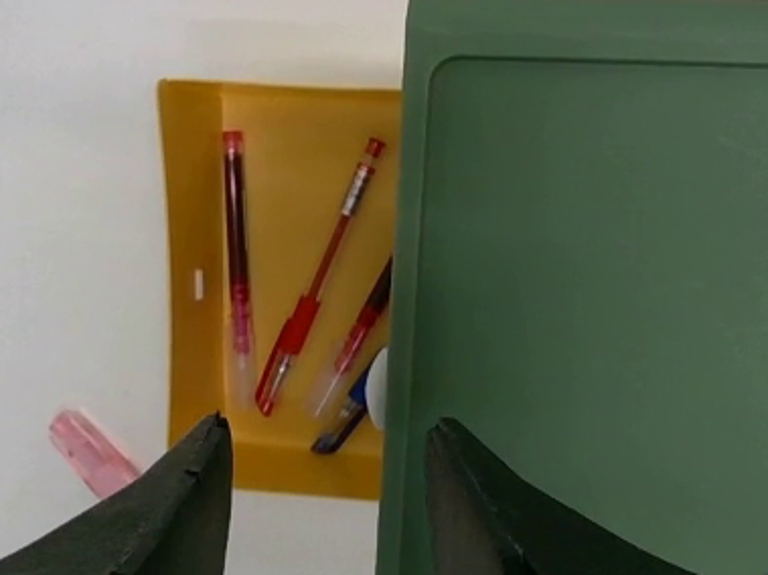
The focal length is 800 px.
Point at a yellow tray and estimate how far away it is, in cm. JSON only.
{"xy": [309, 134], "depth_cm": 38.6}
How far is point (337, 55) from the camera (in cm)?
37.8
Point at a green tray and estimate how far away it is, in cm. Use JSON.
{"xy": [685, 264], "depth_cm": 16.3}
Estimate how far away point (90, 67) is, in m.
0.403
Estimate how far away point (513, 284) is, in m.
0.169
